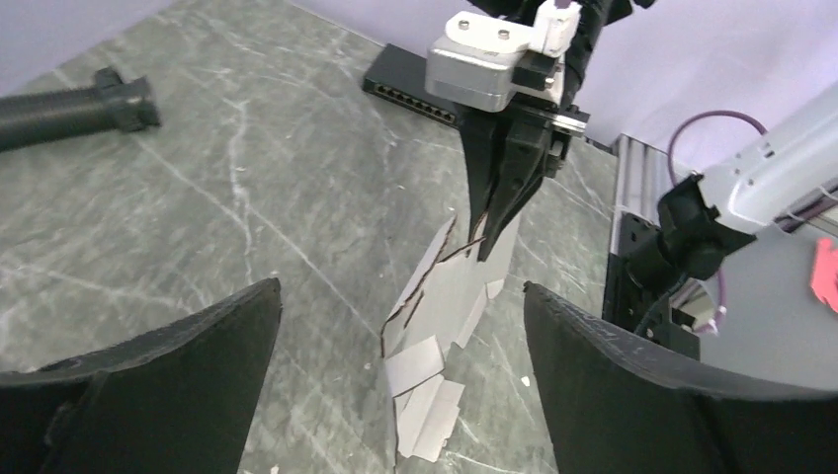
remaining gripper advance to the thin cardboard at (455, 283): 93 millimeters.
